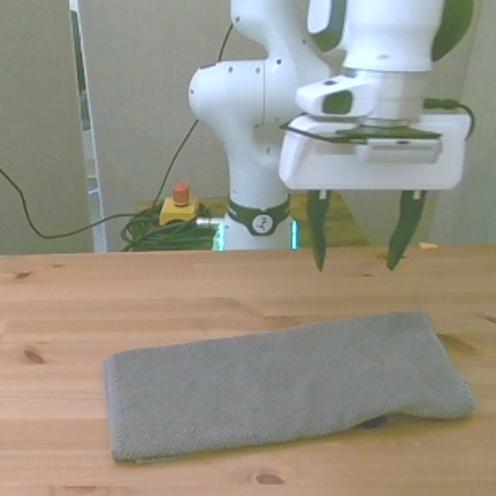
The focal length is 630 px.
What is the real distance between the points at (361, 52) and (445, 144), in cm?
13.9
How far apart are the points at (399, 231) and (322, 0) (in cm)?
26.5
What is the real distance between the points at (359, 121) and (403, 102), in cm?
4.5
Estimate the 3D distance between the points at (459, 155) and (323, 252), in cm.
17.4
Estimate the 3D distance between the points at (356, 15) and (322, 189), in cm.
17.6
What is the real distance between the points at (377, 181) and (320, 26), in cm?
17.7
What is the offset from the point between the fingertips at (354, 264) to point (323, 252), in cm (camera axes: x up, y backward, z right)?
1.2, 2.2, -4.2
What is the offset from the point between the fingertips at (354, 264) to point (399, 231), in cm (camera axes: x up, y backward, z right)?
3.5, 2.7, 4.4
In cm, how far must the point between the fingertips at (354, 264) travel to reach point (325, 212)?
8.4
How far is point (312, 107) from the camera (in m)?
0.630
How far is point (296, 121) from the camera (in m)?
0.667
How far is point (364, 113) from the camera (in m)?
0.627
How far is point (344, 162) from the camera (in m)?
0.667
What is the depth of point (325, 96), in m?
0.627
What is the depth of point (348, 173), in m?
0.673
